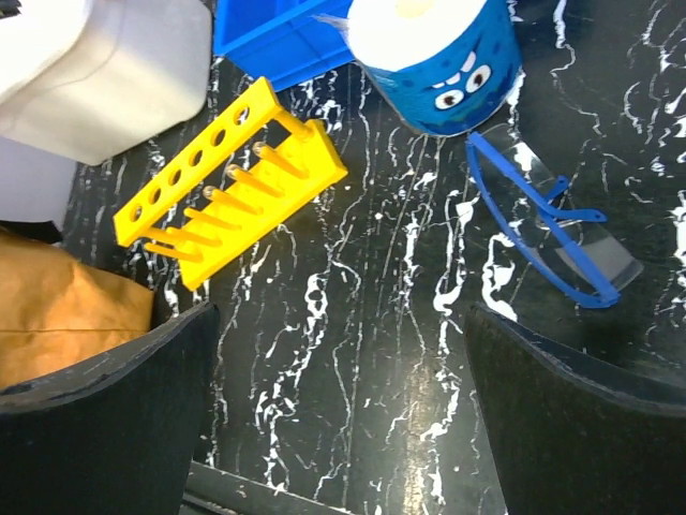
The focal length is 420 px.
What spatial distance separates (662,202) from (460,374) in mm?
184

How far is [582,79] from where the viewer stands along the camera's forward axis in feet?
1.062

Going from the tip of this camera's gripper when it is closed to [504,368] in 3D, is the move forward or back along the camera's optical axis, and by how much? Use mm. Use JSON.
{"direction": "back", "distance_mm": 37}

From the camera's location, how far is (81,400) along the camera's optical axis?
0.072 metres

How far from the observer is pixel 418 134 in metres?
0.388

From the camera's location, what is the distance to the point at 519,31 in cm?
35.9

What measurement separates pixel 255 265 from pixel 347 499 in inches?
9.60

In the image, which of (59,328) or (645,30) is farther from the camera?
(59,328)

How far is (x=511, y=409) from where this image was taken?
0.107 m

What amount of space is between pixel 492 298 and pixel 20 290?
1.609 ft

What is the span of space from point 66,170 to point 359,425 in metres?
0.700

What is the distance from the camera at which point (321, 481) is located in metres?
0.365

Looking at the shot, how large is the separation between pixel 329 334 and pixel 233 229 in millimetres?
158

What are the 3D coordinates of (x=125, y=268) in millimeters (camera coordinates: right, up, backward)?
(-308, -9, -580)

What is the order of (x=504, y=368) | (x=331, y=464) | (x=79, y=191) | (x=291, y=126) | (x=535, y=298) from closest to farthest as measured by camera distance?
(x=504, y=368), (x=535, y=298), (x=331, y=464), (x=291, y=126), (x=79, y=191)

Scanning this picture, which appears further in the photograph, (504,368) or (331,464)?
(331,464)

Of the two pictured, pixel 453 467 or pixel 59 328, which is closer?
pixel 453 467

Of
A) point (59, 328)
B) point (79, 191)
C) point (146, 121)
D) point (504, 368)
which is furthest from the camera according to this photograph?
point (79, 191)

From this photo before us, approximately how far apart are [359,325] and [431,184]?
14.1 centimetres

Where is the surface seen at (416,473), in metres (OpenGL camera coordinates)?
(0.054, -0.165, -0.325)

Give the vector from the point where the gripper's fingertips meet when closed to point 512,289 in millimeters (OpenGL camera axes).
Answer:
(127, -1, -168)

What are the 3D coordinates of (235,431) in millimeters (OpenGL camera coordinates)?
(-114, -172, -424)

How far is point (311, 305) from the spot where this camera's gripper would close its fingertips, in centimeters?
26.2

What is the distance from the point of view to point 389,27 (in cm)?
29.7

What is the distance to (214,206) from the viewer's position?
489mm

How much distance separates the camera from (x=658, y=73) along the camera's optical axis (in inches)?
11.72

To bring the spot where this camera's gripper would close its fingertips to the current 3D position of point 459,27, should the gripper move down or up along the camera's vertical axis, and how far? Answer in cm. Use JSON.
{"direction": "up", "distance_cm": 17.1}
